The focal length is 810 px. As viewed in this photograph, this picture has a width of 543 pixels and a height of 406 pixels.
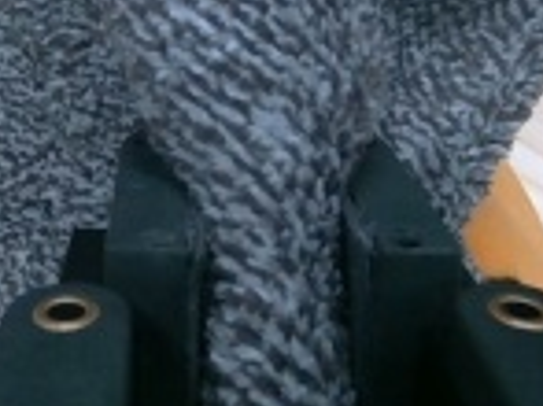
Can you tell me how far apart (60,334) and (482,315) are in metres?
0.036

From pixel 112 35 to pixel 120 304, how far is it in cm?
2.9

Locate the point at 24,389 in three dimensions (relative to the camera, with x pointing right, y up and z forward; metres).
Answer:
(-0.019, -0.014, 0.061)

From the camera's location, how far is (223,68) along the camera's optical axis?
0.080 m

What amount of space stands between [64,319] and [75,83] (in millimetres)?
37

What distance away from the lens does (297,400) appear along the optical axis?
8.0 centimetres

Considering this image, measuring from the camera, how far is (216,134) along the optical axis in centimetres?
8.0

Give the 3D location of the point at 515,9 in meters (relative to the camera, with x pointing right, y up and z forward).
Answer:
(0.032, 0.026, 0.108)

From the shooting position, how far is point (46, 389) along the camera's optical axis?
61 millimetres

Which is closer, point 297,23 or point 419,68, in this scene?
point 297,23

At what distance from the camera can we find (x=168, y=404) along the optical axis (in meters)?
0.077

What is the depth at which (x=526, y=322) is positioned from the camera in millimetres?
73

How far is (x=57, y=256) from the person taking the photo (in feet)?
0.319

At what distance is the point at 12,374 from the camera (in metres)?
0.062

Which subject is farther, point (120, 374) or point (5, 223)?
point (5, 223)

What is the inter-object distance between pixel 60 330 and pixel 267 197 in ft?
0.080

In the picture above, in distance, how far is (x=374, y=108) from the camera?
0.096 metres

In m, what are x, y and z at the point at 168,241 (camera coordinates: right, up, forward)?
(-0.010, -0.004, 0.075)
